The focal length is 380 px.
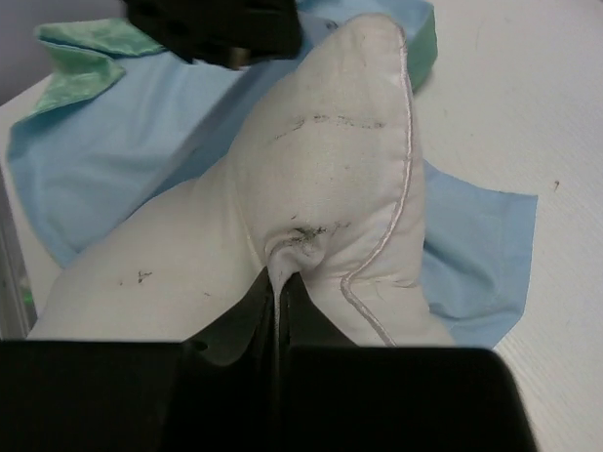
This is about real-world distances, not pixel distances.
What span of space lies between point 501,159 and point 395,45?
0.26 meters

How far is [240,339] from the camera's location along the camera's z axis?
0.08 m

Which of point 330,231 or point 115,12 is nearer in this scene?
point 330,231

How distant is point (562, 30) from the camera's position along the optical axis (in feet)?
1.28

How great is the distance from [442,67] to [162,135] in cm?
32.7

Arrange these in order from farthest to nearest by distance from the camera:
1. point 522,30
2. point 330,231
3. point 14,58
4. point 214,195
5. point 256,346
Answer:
1. point 14,58
2. point 522,30
3. point 214,195
4. point 330,231
5. point 256,346

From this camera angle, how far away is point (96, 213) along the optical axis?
1.465ft

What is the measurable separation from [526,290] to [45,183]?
1.814ft

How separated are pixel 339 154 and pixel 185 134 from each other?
0.36m

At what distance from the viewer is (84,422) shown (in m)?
0.03

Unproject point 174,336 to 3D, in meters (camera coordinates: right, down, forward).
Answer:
(-0.047, 0.041, 0.141)

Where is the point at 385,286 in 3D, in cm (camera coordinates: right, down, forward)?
(3.1, 2.3, 14.3)

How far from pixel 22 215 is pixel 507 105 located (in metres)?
0.57

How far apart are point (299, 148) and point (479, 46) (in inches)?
14.33

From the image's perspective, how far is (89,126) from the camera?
0.49 meters

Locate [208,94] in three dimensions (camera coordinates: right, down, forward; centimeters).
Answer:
(-11.3, -15.9, 46.2)

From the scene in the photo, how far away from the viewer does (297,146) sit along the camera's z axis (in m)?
0.14

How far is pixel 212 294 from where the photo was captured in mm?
147

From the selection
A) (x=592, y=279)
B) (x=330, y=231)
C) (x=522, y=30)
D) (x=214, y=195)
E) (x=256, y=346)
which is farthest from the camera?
(x=522, y=30)

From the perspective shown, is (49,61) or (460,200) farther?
(49,61)

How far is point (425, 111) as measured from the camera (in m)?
0.40

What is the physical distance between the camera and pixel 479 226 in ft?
1.14

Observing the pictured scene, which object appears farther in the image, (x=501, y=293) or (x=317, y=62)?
(x=501, y=293)
